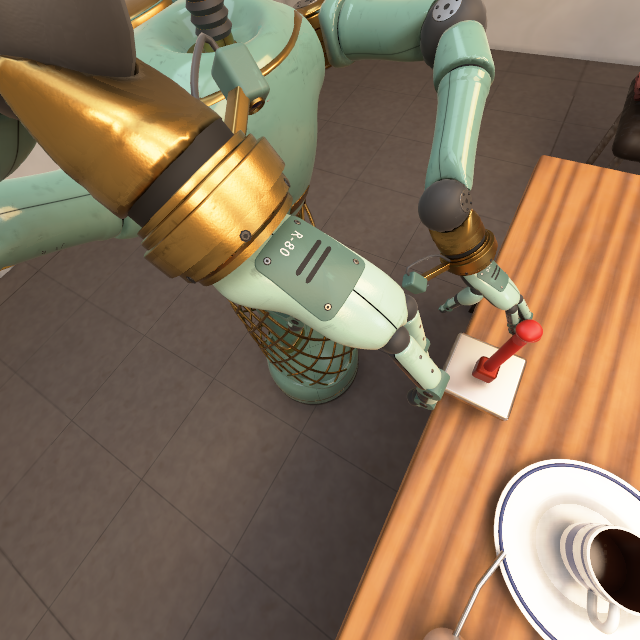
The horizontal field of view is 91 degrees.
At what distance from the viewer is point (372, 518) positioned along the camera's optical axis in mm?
1167

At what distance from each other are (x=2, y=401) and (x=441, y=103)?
224.3cm

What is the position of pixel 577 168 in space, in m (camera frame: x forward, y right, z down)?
(0.849, 0.705, -0.415)

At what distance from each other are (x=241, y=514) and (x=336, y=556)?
39.3cm

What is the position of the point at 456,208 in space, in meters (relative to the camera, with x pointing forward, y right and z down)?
(0.327, 0.144, -0.117)

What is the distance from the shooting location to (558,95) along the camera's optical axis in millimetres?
2166

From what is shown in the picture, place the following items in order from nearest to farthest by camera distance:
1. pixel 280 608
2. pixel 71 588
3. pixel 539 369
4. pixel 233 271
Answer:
pixel 233 271 → pixel 539 369 → pixel 280 608 → pixel 71 588

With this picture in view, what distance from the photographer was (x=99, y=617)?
112.8cm

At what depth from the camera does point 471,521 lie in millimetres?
521

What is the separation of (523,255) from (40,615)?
2015 millimetres

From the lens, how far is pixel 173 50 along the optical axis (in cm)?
36.7

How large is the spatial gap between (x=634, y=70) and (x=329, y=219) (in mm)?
2472

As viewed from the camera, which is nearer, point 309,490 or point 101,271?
point 309,490

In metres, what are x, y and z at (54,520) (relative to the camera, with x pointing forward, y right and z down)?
(1.295, -1.108, 0.837)

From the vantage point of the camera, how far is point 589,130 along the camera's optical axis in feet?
6.47

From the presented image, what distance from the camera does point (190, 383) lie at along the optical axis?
4.935 ft

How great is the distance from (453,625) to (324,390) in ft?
2.64

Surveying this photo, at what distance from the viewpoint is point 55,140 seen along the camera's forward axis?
0.09 metres

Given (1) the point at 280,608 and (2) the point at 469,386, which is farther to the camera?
(1) the point at 280,608

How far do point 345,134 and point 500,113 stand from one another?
1.07 meters

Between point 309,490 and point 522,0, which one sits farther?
point 522,0

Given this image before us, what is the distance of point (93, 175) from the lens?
0.09 m

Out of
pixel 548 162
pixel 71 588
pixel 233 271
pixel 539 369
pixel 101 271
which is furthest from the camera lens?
pixel 101 271
